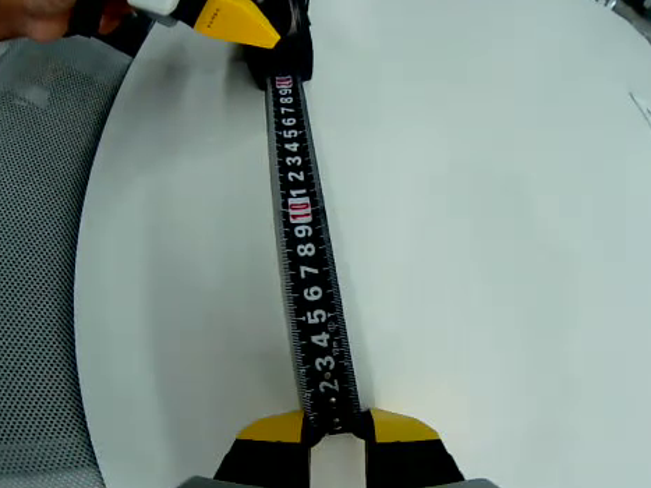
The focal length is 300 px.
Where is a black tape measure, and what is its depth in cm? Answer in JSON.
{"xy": [318, 338], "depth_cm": 11.8}
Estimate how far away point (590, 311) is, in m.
0.130
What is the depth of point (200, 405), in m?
0.132
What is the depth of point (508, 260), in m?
0.140
